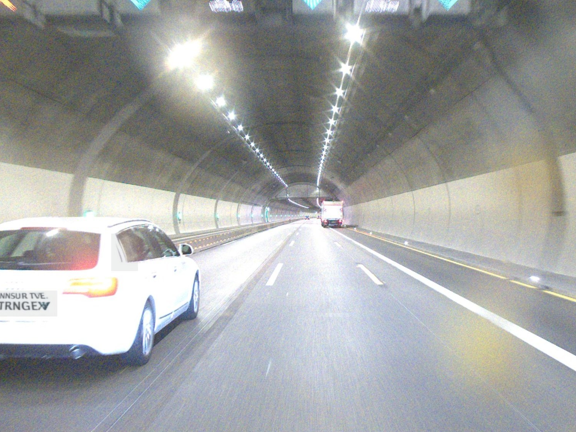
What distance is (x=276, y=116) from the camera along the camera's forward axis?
43.3 metres

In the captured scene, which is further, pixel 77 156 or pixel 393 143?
pixel 393 143

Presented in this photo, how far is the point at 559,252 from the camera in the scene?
1617cm

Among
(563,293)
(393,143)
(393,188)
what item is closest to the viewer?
(563,293)

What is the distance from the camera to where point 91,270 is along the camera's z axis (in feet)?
16.6

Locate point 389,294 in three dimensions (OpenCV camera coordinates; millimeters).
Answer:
(2071, 1520, 12456)

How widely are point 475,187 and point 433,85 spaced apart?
5113mm

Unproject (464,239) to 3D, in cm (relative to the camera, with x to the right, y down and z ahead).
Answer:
(754, 98, 2596)

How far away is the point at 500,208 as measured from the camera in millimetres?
21785

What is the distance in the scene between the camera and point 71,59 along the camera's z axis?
63.8 feet

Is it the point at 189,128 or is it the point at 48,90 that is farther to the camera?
the point at 189,128

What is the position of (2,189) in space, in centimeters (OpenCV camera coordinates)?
(-924, -81, 2059)

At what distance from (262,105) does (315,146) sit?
21.5 m

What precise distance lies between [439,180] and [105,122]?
16.1 m

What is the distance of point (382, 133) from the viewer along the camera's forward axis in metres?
35.7

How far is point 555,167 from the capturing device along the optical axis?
16.3 metres

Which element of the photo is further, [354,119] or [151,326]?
[354,119]

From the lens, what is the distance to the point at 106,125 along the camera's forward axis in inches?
1032

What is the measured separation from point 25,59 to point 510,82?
13.4m

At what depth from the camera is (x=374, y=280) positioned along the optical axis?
15.0 meters

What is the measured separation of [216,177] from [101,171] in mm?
29256

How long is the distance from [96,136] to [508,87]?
666 inches

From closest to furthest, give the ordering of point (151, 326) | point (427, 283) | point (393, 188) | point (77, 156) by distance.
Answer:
point (151, 326), point (427, 283), point (77, 156), point (393, 188)
